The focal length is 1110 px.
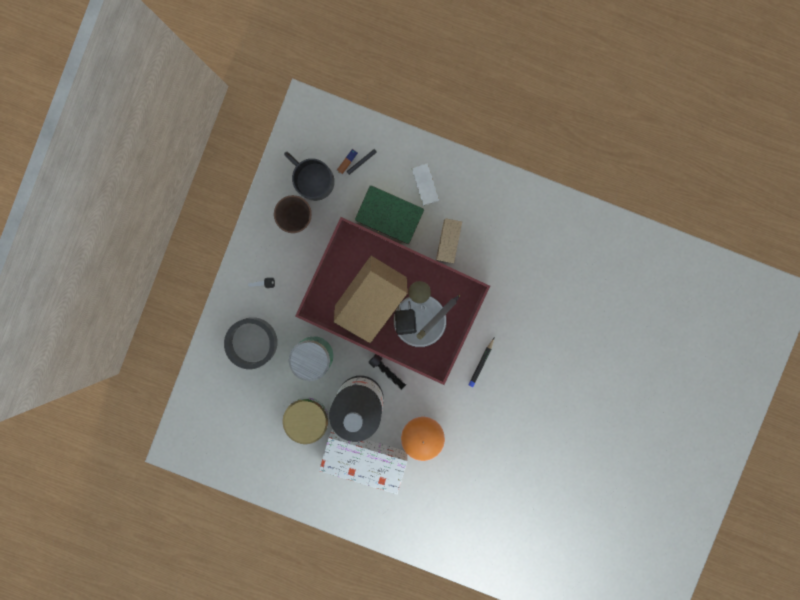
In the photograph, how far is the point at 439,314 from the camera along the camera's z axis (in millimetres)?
2022

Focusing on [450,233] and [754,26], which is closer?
[450,233]

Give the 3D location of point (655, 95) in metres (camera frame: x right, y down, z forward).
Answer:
(0.656, -0.525, 2.843)

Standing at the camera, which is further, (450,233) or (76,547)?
(76,547)

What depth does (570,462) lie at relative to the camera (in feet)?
6.884

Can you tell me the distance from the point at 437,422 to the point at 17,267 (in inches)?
31.12

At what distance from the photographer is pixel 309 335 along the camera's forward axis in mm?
2091

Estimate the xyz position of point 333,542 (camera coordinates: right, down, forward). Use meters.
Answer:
(-0.174, 0.633, 2.889)

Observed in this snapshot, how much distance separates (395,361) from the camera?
6.617 ft

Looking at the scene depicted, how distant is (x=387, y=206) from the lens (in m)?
2.056

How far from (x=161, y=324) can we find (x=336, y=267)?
0.940 meters

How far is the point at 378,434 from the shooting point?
2.097 metres

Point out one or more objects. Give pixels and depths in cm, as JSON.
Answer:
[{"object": "plug", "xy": [405, 321], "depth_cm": 202.1}, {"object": "box", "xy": [370, 299], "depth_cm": 198.4}]

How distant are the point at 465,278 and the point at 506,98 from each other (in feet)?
2.991

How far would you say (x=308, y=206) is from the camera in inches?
78.10

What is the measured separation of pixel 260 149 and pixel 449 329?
99.3 cm

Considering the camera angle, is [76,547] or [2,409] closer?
[2,409]

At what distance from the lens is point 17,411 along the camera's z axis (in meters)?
2.113
